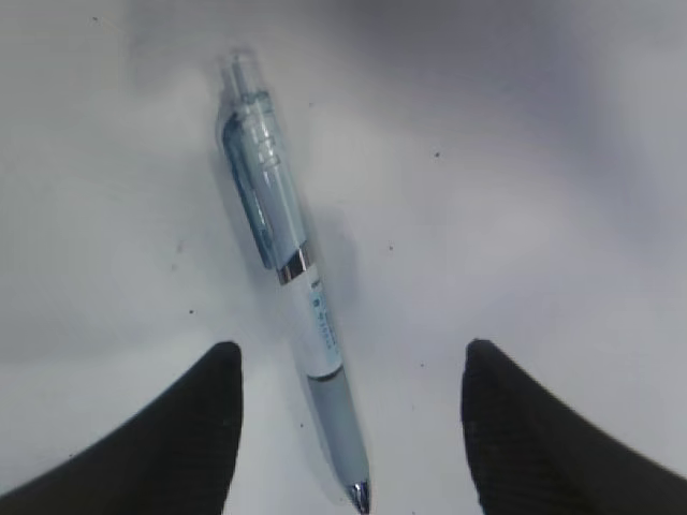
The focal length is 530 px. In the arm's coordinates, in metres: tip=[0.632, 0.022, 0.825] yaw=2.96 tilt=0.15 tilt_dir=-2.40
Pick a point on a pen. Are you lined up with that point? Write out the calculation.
Pen: at (290, 267)
Where the gripper would land: (339, 308)
Gap right in the image ≈ -0.014 m
Gap up in the image ≈ 0.017 m
Image right, in the arm's axes = (cos(yaw), sin(yaw)) = (cos(2.96), sin(2.96)) = (-0.984, 0.181)
Image up, in the arm's axes = (-sin(yaw), cos(yaw)) = (-0.181, -0.984)
Move = gap right * image right + gap up * image up = -0.014 * (-0.984, 0.181) + 0.017 * (-0.181, -0.984) = (0.011, -0.019) m
Target = tip + move = (0.632, 0.022) + (0.011, -0.019) = (0.643, 0.003) m
Distance to move = sqrt(0.011^2 + (-0.019)^2) = 0.022 m
Lined up (within 0.02 m)? 0.022 >= 0.02, so no
